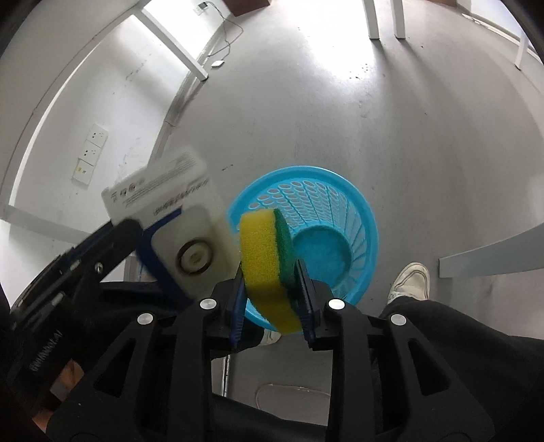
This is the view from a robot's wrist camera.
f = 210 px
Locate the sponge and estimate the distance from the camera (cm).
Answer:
(x=263, y=252), 10.6 centimetres
